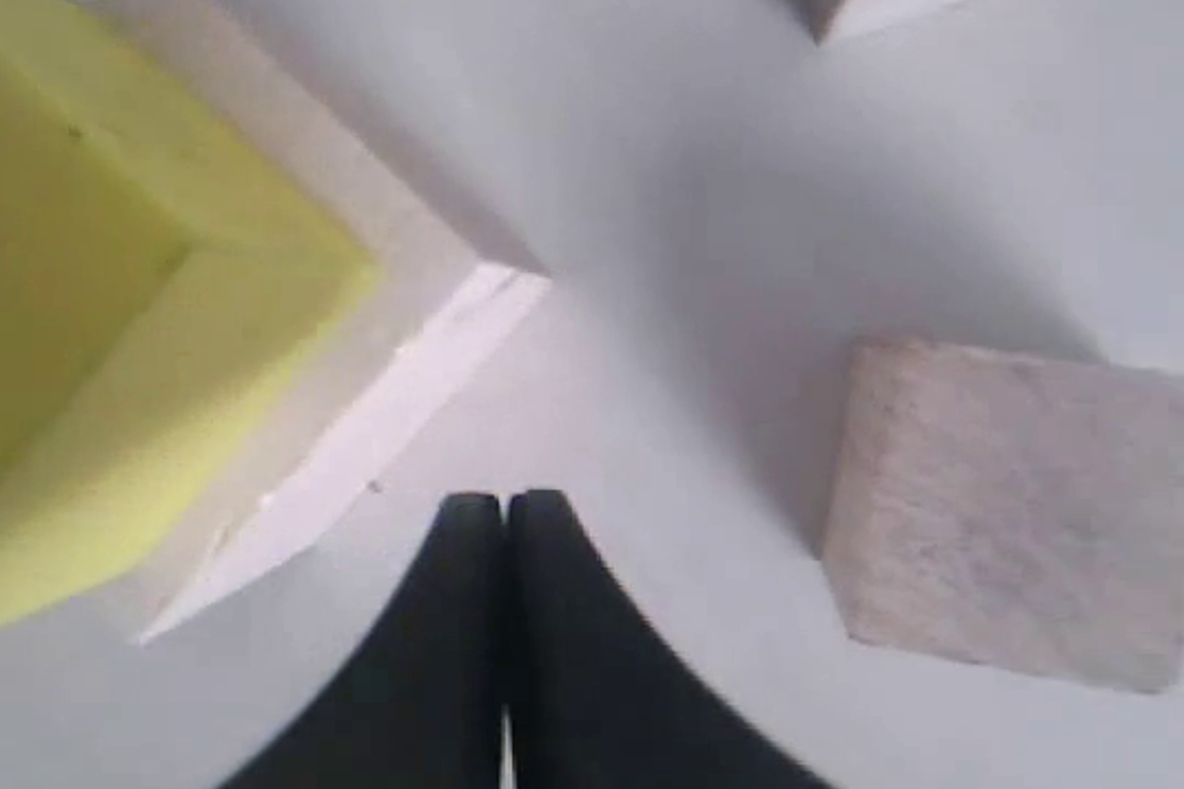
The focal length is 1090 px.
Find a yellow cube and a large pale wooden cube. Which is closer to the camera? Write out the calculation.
Yellow cube: pixel (58, 289), depth ≈ 10.9 cm
Large pale wooden cube: pixel (1014, 513), depth ≈ 17.3 cm
Depths: 10.9 < 17.3
Answer: yellow cube
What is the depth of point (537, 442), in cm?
23.9
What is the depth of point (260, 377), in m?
0.15
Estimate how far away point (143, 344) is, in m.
0.11
